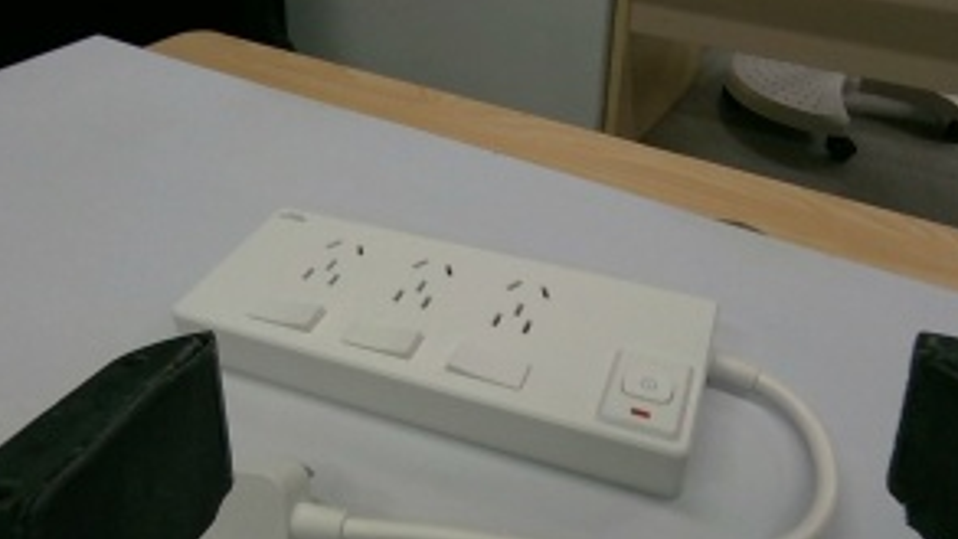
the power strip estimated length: 211 mm
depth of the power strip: 266 mm
